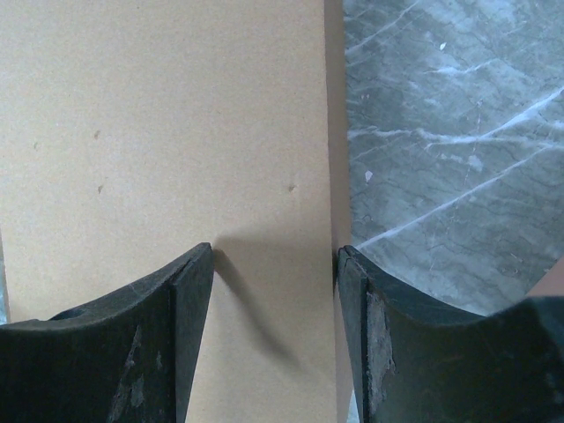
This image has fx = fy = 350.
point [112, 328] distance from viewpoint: 65 millimeters
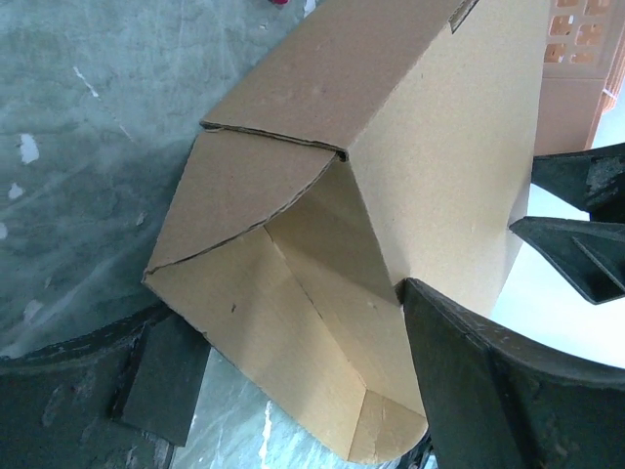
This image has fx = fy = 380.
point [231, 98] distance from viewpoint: 129 millimeters
